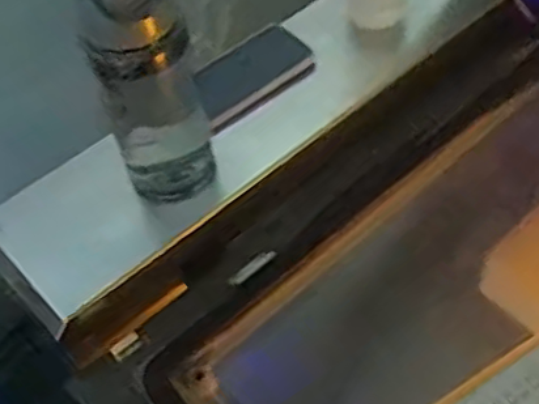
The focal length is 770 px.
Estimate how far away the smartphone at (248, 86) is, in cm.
83.7
